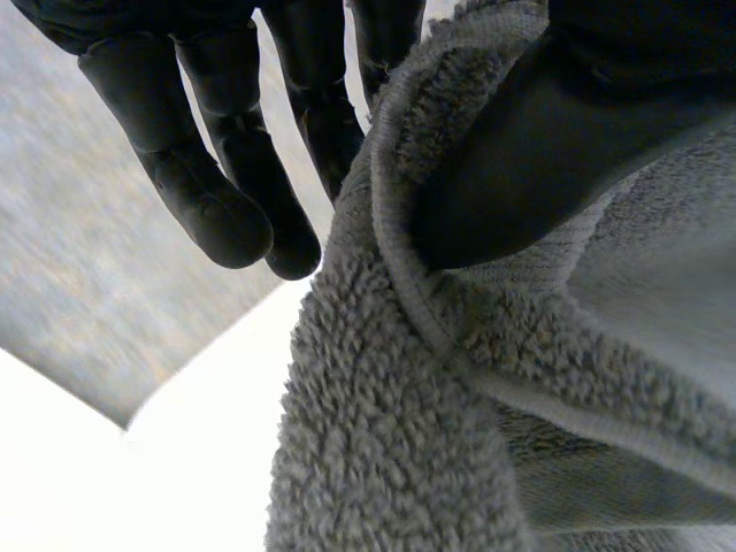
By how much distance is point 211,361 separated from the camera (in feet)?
1.967

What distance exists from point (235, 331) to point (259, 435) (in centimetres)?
20.9

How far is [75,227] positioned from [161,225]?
0.093 meters

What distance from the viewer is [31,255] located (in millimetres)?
516

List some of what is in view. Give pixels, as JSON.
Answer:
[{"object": "towel", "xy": [380, 436]}]

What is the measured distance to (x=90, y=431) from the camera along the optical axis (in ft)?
1.808

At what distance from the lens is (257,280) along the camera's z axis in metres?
0.625

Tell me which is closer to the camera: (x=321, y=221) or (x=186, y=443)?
(x=186, y=443)

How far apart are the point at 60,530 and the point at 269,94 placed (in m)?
0.514

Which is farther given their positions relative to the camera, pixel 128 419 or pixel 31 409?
pixel 128 419

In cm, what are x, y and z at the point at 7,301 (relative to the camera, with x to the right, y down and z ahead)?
(-42.2, 2.6, 52.2)

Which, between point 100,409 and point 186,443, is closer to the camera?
point 186,443

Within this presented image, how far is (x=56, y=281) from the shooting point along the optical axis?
534 millimetres

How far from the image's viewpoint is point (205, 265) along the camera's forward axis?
592 mm

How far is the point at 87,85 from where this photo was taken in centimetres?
48.4

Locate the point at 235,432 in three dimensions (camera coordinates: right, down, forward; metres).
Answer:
(-0.137, 0.157, 0.461)

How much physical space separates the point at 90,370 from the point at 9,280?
5.73 inches

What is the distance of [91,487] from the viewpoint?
490mm
